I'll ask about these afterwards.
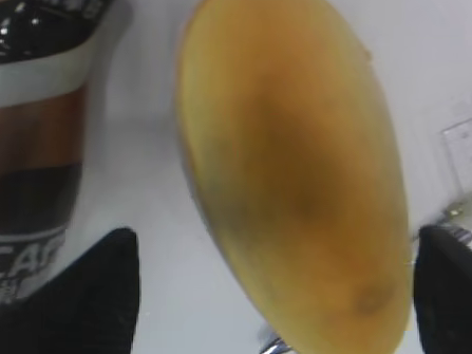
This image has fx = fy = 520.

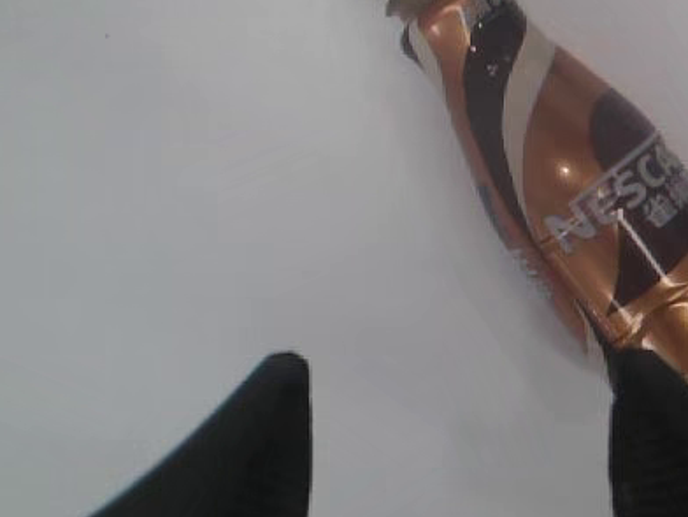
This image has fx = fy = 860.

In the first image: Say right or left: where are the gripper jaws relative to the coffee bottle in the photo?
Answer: Right.
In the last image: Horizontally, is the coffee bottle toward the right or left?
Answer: Right.
